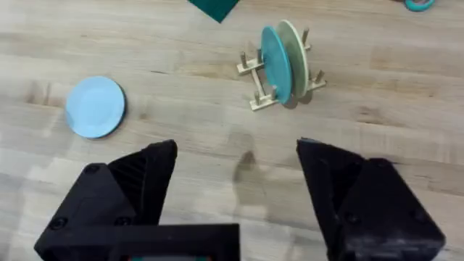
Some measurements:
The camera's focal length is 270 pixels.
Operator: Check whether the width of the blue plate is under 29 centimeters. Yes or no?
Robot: Yes
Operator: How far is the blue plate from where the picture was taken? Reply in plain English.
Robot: I'd say 48.6 centimeters.
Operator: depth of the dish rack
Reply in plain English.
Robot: The depth is 44.8 centimeters.
